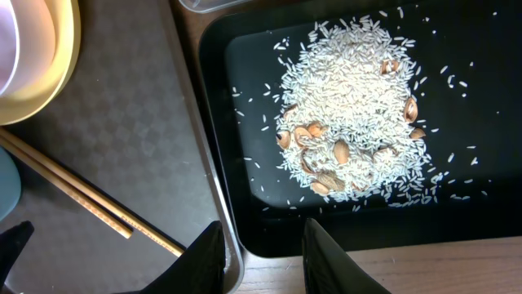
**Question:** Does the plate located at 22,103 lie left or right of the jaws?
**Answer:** left

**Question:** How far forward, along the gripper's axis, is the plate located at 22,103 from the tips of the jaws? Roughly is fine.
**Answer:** roughly 15 cm

